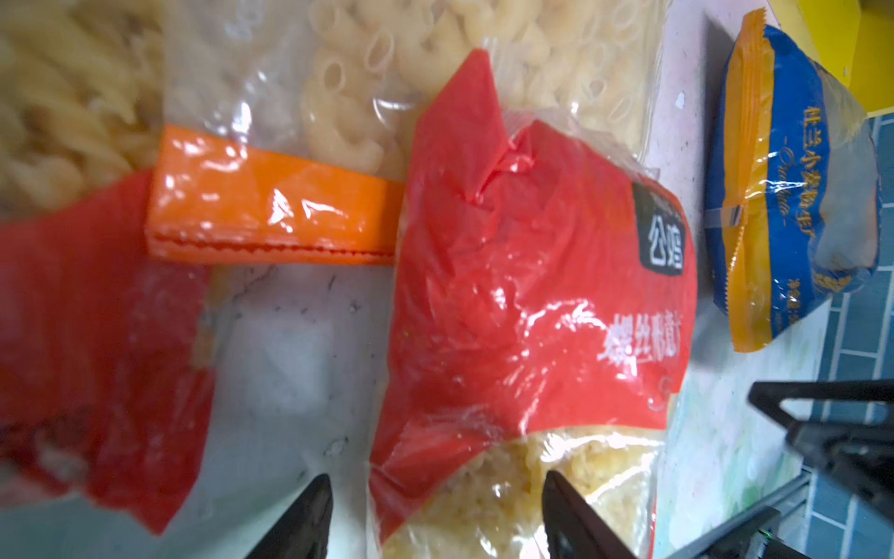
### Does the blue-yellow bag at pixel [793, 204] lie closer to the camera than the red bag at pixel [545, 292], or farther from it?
Farther.

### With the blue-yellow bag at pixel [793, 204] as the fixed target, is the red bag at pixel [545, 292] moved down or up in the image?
Up.

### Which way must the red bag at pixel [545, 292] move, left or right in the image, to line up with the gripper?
Left.

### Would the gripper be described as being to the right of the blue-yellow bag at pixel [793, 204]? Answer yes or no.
No.

